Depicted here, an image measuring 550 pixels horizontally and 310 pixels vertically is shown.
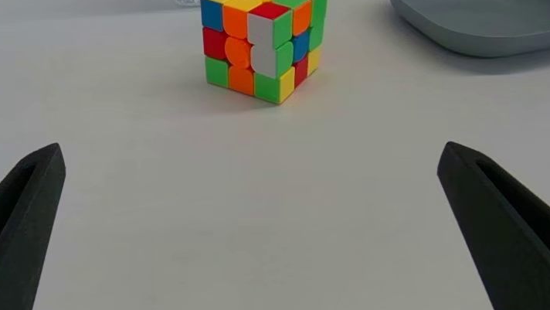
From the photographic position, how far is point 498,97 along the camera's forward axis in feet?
1.069

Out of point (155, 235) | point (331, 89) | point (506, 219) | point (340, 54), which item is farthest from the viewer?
point (340, 54)

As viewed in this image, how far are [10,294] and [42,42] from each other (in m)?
0.350

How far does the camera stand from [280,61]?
0.300m

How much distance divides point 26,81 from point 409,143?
255mm

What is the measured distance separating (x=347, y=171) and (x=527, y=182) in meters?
0.089

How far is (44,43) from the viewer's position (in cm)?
37.8

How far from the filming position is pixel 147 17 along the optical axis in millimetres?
417

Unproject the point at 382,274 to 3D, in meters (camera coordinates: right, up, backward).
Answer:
(0.045, -0.051, -0.214)

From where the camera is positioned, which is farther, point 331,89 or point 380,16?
point 380,16

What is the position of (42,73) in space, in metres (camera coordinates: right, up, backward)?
(-0.167, 0.059, -0.343)

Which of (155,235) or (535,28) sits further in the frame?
(535,28)

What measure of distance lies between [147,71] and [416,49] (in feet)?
0.633

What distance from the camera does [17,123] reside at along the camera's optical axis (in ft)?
0.967

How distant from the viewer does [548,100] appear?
1.060 feet

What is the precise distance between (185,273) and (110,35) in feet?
0.812

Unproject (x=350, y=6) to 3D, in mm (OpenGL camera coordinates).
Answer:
(61, 124, -435)

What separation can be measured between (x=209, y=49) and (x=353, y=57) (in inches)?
4.16

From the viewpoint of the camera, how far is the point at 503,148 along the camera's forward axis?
284 mm

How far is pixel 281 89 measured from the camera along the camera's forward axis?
0.308 m

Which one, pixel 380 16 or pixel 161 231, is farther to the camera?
pixel 380 16

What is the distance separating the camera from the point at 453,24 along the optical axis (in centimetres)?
40.3

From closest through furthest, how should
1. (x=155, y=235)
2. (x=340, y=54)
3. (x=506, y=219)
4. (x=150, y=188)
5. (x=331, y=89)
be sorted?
(x=506, y=219) < (x=155, y=235) < (x=150, y=188) < (x=331, y=89) < (x=340, y=54)
